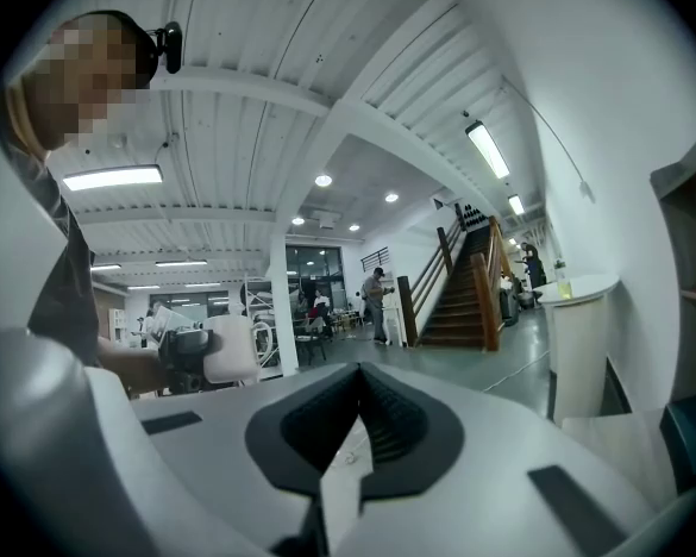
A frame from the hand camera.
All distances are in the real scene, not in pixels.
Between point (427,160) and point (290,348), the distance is 11.0 ft.
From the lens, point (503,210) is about 11.0 ft away.
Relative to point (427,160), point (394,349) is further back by 4.6 ft.
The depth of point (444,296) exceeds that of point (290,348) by 2.3 ft.
